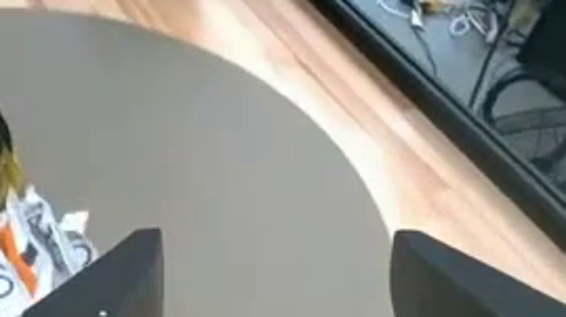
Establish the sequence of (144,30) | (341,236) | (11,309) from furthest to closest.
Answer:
(144,30)
(341,236)
(11,309)

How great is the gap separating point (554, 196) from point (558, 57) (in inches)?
80.29

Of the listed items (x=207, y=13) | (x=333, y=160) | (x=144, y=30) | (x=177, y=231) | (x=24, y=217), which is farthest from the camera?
(x=207, y=13)

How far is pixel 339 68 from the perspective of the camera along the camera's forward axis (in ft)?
1.816

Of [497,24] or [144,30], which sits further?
[497,24]

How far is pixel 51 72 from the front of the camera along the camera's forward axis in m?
0.441

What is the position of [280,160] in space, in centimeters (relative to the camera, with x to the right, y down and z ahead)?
(-0.3, 0.1, 44.5)

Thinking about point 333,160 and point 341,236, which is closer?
point 341,236

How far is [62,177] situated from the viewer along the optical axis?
1.233 feet

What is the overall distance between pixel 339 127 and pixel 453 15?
237.8 centimetres

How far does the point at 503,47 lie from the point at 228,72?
230.6 centimetres

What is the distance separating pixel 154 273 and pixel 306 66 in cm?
46.1

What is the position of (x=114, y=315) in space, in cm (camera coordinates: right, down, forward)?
(-1.8, 1.7, 7.3)

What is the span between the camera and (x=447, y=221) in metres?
0.450

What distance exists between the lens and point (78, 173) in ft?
1.255

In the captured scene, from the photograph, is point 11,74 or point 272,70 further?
point 272,70

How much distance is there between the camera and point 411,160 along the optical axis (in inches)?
19.22

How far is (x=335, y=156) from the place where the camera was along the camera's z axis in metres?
0.466

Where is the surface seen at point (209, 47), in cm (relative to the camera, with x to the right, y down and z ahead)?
(-5.7, -8.6, 52.1)

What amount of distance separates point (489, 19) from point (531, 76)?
21.25 inches

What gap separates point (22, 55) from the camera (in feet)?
1.459

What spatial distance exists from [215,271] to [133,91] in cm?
15.3

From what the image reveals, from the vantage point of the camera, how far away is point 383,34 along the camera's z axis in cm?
58.2
